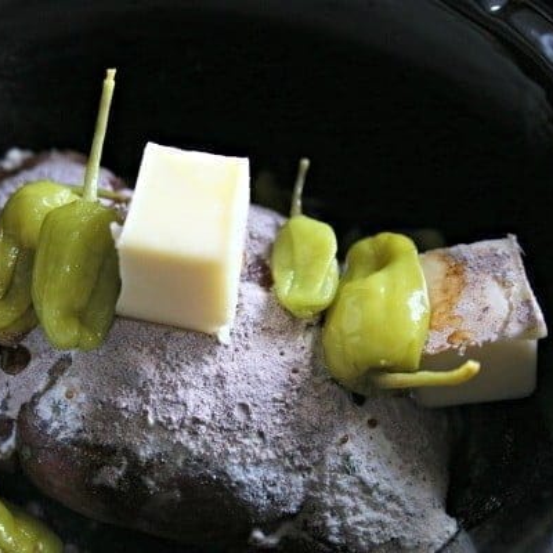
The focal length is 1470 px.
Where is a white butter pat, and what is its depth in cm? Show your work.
Position in the image: (184, 239)
Opposite edges: (176, 325), (194, 152)
Apparent span = √((194 − 176)² + (325 − 152)²) = 174 px
Real span ≈ 4.6 cm
Depth = focal length × real span / apparent span = 1470 × 4.6 / 174 = 38.9 cm
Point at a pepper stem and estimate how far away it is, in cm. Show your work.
Position in the image: (98, 140)
Opposite edges: (87, 201), (111, 69)
Apparent span = √((111 − 87)² + (201 − 69)²) = 134 px
Real span ≈ 3.8 cm
Depth = focal length × real span / apparent span = 1470 × 3.8 / 134 = 41.7 cm
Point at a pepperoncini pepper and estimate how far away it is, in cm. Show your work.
Position in the image: (79, 257)
Opposite edges: (68, 346), (109, 69)
Apparent span = √((109 − 68)² + (346 − 69)²) = 280 px
Real span ≈ 7.7 cm
Depth = focal length × real span / apparent span = 1470 × 7.7 / 280 = 40.4 cm
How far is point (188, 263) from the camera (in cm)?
38.0
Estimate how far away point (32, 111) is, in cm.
48.9
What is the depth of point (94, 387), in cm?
40.8
